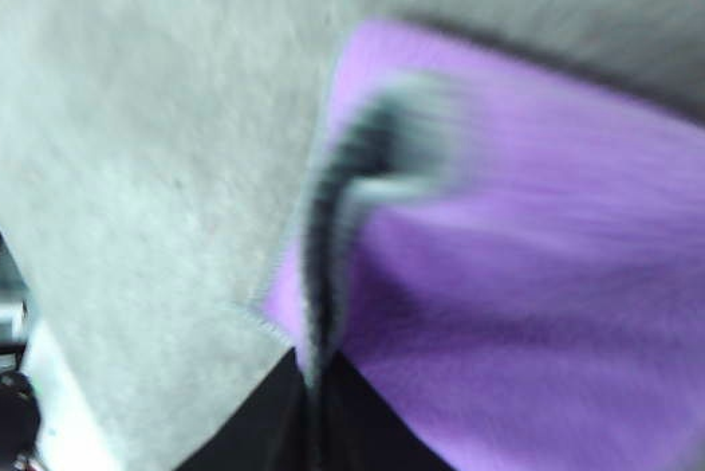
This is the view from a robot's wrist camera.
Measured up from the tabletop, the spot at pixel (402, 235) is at 2 cm.
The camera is 16 cm above the tabletop.
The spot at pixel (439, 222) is 2 cm above the tabletop.
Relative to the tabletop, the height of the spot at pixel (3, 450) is 2 cm.
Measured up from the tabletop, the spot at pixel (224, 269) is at 0 cm.
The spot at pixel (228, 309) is 0 cm above the tabletop.
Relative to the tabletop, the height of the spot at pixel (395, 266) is 2 cm.
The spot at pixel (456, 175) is 2 cm above the tabletop.
